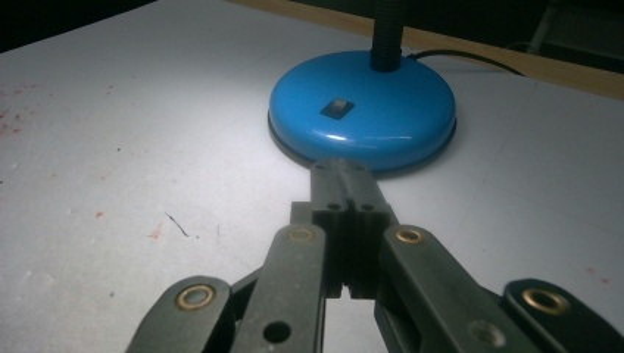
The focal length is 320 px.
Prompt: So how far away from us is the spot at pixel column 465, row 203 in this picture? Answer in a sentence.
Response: The camera sees the spot at pixel column 465, row 203 at a depth of 7.5 in.

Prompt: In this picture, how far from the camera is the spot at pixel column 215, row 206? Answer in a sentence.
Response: The spot at pixel column 215, row 206 is at a depth of 7.7 in.

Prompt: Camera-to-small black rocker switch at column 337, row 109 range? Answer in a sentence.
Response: The camera sees the small black rocker switch at column 337, row 109 at a depth of 8.5 in.

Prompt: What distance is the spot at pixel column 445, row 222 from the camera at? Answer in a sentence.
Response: The camera is separated from the spot at pixel column 445, row 222 by 7.1 in.

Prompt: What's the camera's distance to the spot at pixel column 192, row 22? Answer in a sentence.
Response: The distance from the camera to the spot at pixel column 192, row 22 is 16.5 in.

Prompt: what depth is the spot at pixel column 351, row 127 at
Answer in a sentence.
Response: In this image, the depth of the spot at pixel column 351, row 127 is roughly 8.1 in.

